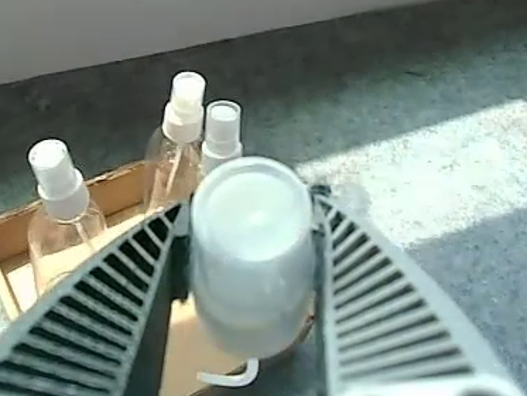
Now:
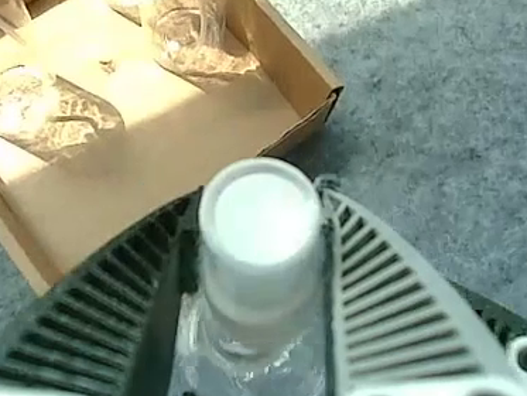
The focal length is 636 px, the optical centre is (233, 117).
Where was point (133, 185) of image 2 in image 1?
hidden
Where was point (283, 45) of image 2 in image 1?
hidden
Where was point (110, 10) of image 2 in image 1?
hidden
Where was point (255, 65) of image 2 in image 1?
hidden
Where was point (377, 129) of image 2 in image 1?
hidden
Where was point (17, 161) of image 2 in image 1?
hidden
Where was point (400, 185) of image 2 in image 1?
out of view
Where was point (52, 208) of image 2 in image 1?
hidden
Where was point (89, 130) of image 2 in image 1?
hidden
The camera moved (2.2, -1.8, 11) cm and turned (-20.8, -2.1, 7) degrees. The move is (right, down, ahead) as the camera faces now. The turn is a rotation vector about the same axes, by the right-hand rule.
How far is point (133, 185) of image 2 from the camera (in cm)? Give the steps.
In image 1: hidden, so can't triangulate
Estimated depth ≈ 29.9 cm
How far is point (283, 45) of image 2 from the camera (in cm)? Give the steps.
In image 1: hidden, so can't triangulate
Estimated depth ≈ 29.5 cm
